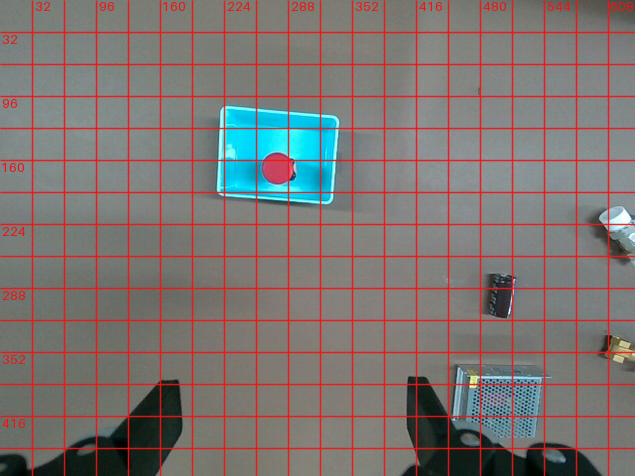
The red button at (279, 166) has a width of 41 mm.
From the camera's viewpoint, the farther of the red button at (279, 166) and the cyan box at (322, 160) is the cyan box.
